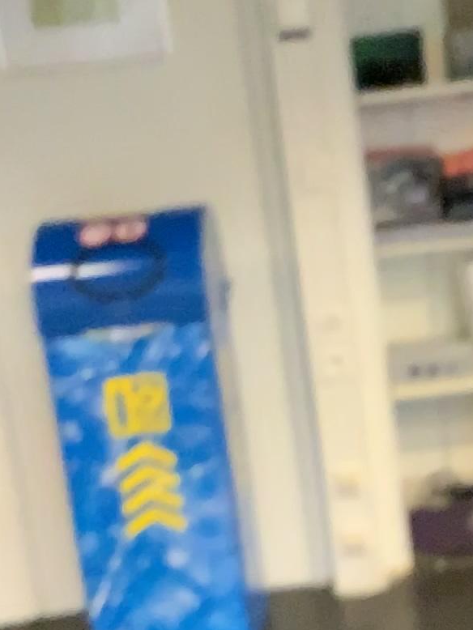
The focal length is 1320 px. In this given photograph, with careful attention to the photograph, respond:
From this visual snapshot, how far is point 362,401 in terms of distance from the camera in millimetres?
3362

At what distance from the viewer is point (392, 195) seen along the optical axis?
3.44 m

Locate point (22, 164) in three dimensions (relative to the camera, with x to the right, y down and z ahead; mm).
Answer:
(-527, -372, 3345)

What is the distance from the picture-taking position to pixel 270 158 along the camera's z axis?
324 cm

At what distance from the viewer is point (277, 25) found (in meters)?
3.15

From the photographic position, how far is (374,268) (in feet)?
11.6

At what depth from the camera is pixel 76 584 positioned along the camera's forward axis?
11.6ft

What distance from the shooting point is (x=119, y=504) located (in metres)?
2.98

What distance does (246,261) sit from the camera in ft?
11.0

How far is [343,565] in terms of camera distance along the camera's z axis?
3.46m
